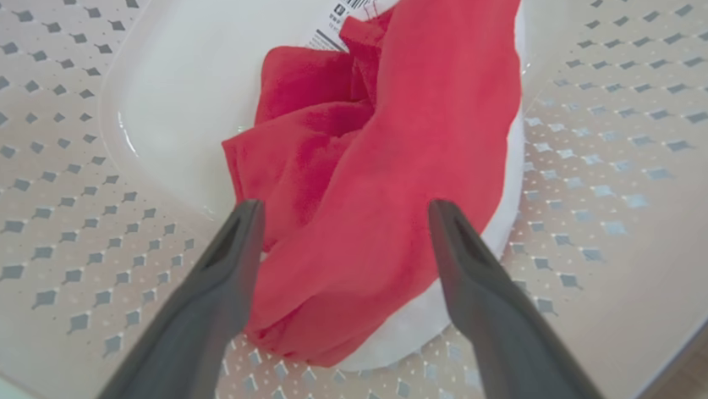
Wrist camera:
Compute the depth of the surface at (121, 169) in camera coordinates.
The depth is 8.6 inches.

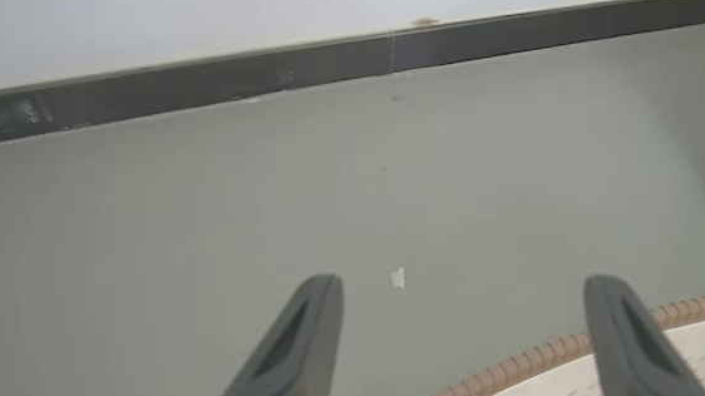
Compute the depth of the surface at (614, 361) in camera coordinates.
The depth is 3.2 inches.

